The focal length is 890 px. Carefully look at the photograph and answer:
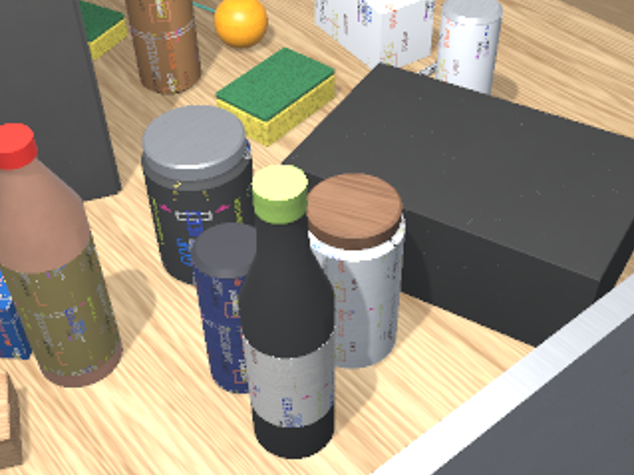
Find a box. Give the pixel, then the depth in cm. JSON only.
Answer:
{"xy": [493, 197], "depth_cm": 68.2}

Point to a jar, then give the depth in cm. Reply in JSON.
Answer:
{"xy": [360, 261], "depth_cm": 59.5}

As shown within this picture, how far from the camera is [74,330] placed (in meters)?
0.63

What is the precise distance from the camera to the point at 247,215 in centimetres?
71.5

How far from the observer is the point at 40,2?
2.268 feet

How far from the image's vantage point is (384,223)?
1.939 feet

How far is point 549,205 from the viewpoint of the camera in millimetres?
675

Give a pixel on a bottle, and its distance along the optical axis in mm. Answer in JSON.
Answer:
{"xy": [289, 322], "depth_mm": 526}

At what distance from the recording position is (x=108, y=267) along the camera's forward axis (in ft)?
2.51
